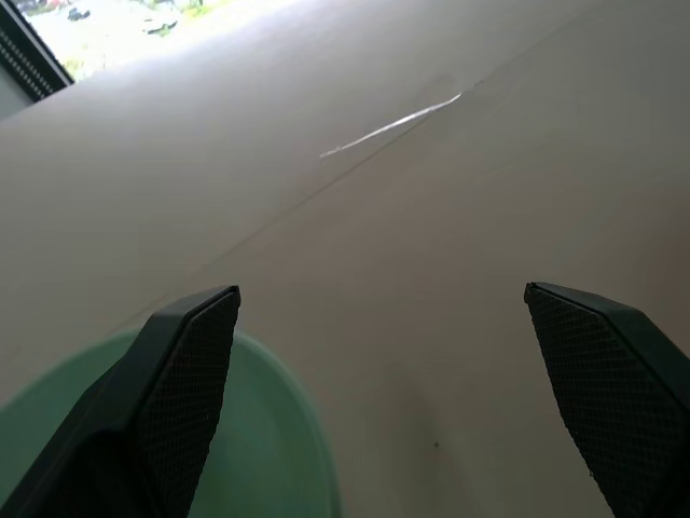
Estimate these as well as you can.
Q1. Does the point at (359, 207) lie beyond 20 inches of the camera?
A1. no

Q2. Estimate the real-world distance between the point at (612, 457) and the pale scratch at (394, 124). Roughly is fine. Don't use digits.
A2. ten inches

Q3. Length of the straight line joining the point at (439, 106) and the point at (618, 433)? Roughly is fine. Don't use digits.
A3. ten inches

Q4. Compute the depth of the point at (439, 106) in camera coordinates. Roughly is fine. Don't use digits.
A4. eleven inches

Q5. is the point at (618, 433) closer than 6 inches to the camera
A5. yes

